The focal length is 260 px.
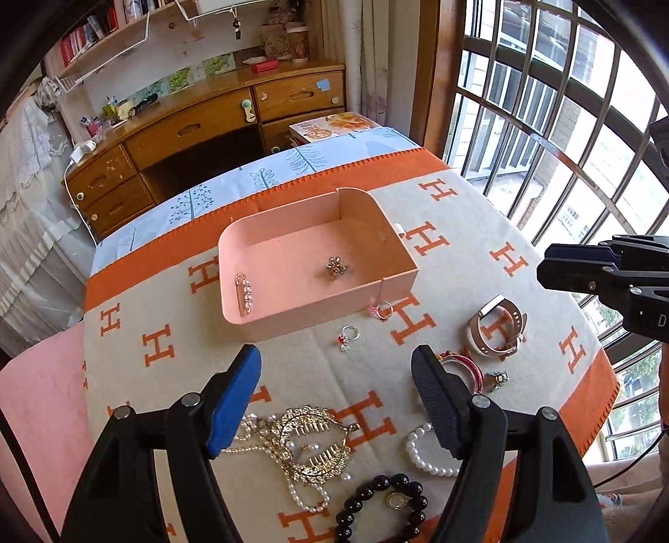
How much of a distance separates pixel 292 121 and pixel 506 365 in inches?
38.02

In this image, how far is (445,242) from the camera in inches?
11.61

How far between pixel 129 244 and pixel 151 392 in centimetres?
26.7

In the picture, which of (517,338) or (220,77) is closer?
(517,338)

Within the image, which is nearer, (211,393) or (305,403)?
(211,393)

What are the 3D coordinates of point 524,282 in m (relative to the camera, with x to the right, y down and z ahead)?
(0.241, -0.001, 0.258)

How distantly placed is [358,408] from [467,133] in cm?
99.4

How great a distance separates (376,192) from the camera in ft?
1.14

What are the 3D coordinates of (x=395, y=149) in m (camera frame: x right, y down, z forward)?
(0.114, -0.244, 0.414)

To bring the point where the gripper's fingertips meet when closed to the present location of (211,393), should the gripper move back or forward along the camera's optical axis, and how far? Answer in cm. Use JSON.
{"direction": "back", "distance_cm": 5.5}

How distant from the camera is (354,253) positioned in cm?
29.0

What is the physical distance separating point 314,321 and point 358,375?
0.213 ft

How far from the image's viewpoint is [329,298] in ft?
0.70

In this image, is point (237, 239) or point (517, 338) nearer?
point (517, 338)

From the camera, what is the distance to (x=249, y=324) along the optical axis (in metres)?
0.21

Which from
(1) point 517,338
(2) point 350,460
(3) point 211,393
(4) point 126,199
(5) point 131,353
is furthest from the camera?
(4) point 126,199

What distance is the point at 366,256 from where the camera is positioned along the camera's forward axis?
28.7cm

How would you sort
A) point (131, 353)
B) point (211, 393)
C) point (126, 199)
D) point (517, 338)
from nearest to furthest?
point (211, 393) < point (517, 338) < point (131, 353) < point (126, 199)

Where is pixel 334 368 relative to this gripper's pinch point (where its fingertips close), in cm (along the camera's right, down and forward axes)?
(0.2, 4.2, 9.5)

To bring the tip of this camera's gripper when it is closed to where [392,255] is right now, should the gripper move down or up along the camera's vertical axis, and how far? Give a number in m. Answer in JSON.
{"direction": "up", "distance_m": 0.064}

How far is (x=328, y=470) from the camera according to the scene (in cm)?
17.5

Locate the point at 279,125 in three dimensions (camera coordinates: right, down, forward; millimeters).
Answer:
(-197, -581, 806)

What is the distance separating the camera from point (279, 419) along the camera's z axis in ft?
0.66

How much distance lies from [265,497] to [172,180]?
1.22 m

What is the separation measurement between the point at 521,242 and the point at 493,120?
1.12 meters

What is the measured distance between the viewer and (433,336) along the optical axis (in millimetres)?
235

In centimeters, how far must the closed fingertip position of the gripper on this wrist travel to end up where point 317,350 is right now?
10.9
